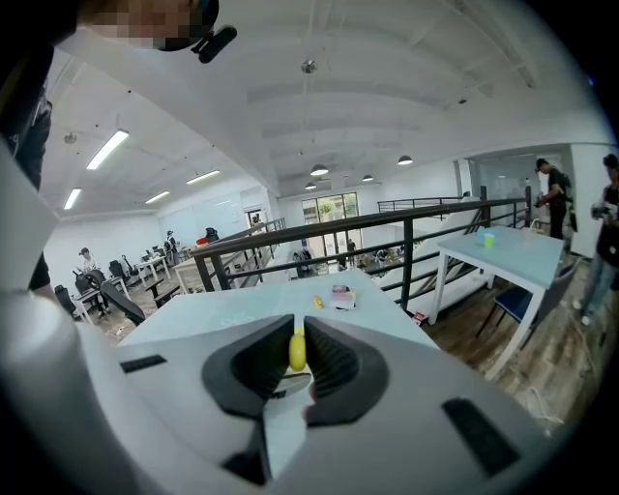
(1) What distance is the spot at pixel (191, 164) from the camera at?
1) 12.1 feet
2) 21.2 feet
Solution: 1
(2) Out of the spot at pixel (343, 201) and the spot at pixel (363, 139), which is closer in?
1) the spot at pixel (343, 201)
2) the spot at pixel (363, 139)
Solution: 2
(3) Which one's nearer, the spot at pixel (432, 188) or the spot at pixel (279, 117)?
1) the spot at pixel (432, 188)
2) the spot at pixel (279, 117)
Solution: 2
